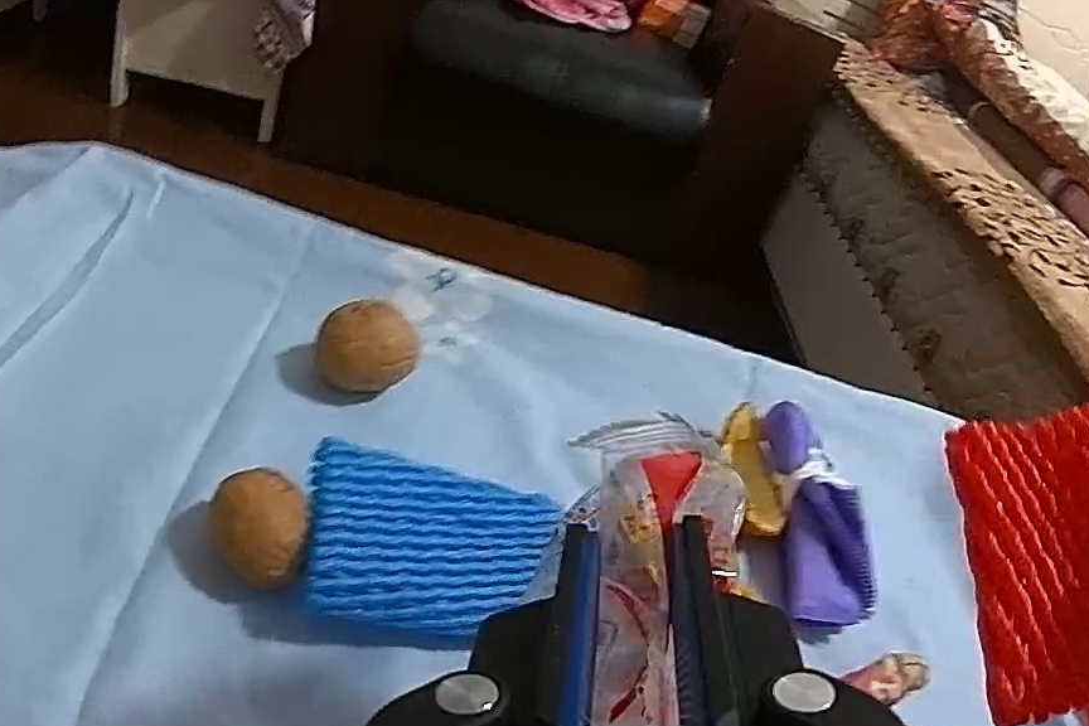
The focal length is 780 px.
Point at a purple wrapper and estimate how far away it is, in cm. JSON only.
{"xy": [827, 537], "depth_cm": 28.6}
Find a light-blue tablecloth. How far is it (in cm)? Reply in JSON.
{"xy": [1, 424], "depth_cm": 19.8}
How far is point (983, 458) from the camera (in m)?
0.209
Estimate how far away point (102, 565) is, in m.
0.184
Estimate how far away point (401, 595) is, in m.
0.201
